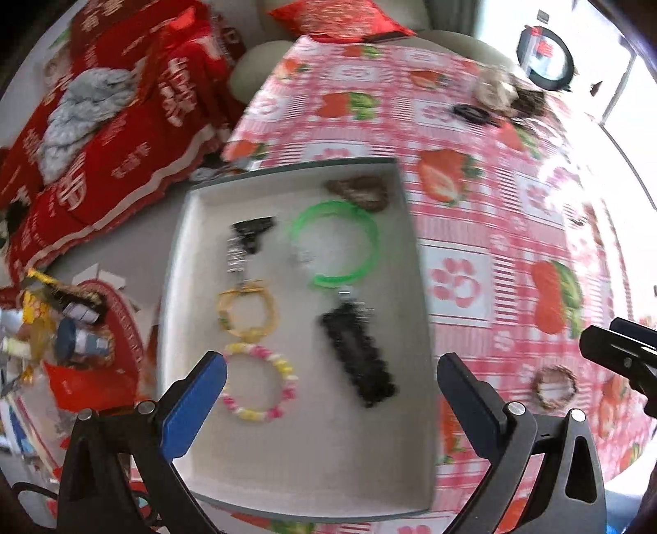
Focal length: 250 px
d(the small black clip at [251, 234], the black hair clip at [357, 353]) (millimeters)	137
est. distance the white tray at [197, 255] to the spot at [430, 194] (millimeters)	245
the white tray at [197, 255] vs the black hair clip at [357, 353] nearer	black hair clip
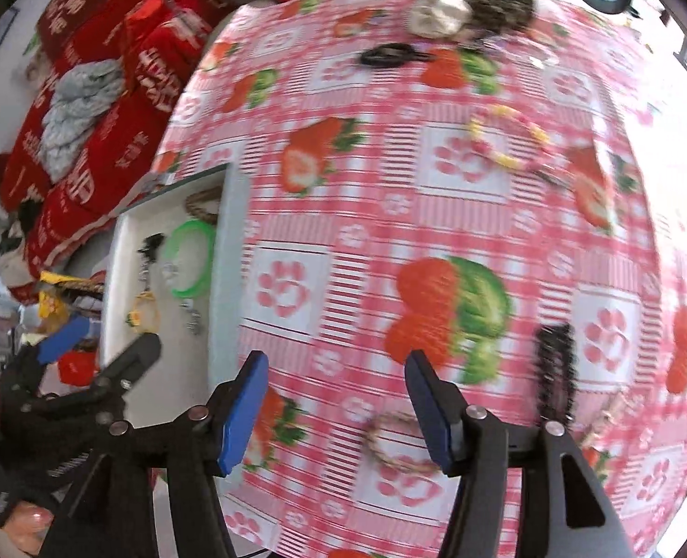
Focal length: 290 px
d(the spot at [461, 467], the tray at [226, 245]) (millimeters)	217
est. distance the black comb clip at [552, 372] to the spot at [520, 474] (millimeters)	78
the tray at [226, 245] vs the black comb clip at [552, 372] nearer	black comb clip
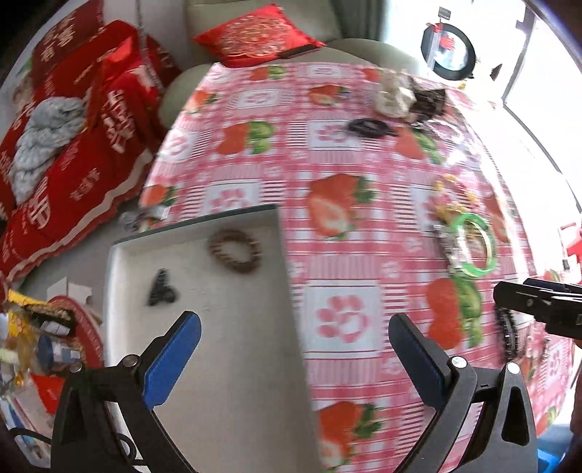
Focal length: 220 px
d(the spot at [415, 112], the spot at [374, 103]) (millimeters)	81
est. distance the spot at [107, 232] to the tray at [255, 364] (millimeters)	1214
the spot at [451, 104] vs the tray at [255, 364] nearer	tray at [255, 364]
